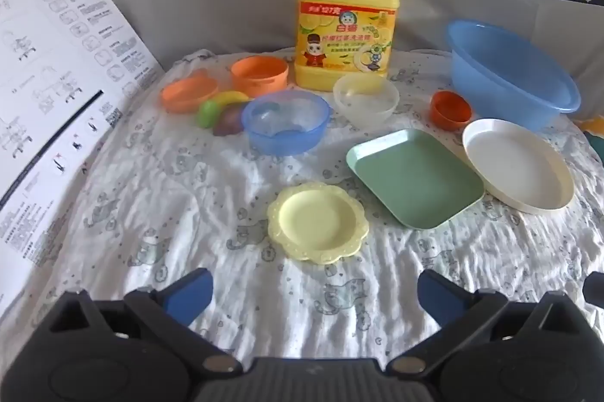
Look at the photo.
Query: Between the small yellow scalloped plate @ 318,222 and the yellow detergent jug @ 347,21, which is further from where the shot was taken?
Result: yellow detergent jug
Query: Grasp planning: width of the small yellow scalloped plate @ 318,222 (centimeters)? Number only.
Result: 10.1
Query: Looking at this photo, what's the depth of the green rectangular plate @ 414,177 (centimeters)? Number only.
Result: 37.0
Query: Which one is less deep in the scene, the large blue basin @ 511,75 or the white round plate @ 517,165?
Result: white round plate
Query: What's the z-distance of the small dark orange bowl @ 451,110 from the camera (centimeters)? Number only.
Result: 44.8
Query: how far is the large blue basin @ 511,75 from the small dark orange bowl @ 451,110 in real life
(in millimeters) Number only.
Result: 261
